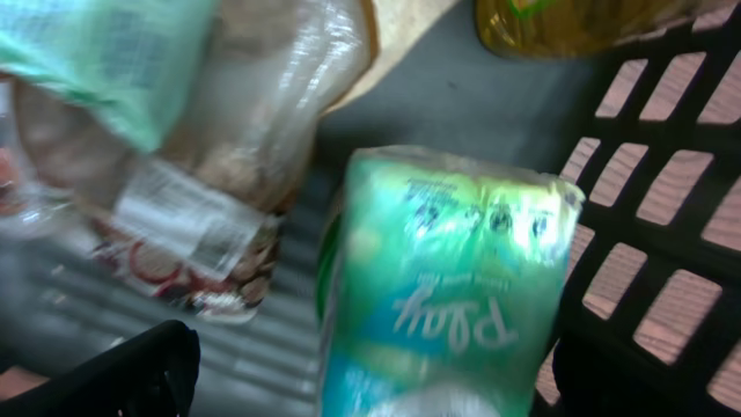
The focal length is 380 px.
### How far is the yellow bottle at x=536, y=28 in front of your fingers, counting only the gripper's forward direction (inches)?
3.5

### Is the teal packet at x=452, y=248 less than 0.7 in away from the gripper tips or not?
No.

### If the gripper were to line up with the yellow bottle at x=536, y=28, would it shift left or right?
right

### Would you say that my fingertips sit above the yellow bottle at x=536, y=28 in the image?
No.

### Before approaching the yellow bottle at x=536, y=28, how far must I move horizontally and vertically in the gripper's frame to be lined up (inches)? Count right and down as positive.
(2.5, -2.8)

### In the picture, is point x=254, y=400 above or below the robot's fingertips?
Below.

